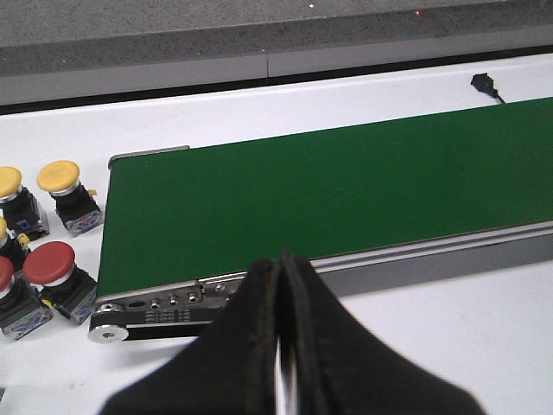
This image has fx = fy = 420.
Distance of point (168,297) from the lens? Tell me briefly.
The z-distance from the camera to point (168,297) is 0.328 m.
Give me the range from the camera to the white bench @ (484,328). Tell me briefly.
Along the camera's viewing axis, the white bench @ (484,328) is 0.374 m out.
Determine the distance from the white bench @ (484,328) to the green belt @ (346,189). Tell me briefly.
The estimated distance from the green belt @ (346,189) to the white bench @ (484,328) is 0.169 m.
